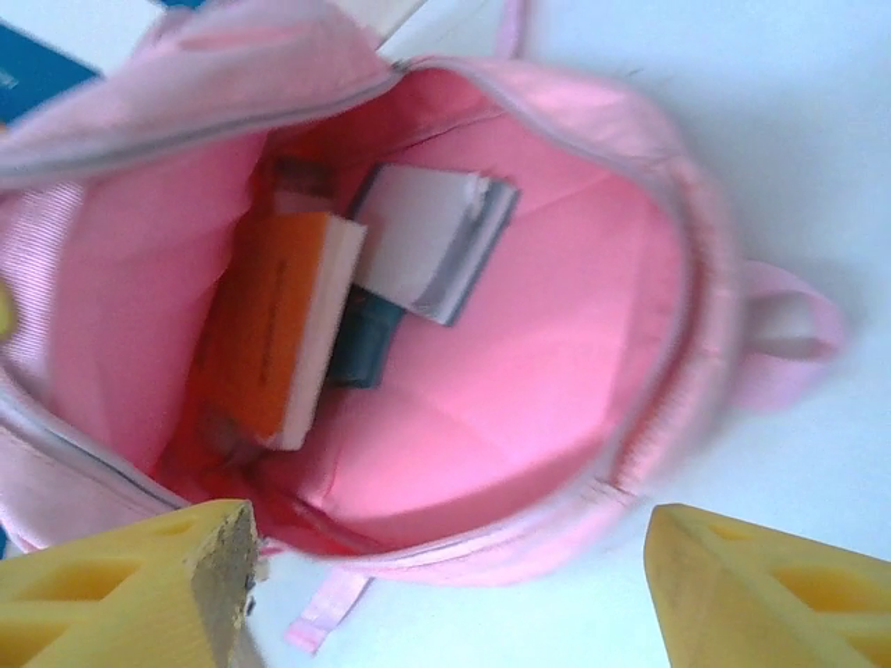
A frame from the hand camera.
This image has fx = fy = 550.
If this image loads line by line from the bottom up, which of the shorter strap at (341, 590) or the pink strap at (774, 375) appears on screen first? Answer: The shorter strap
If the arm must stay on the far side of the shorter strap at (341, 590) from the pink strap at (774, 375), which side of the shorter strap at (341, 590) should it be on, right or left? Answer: Left
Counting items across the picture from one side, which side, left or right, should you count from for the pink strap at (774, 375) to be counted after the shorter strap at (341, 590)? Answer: Left
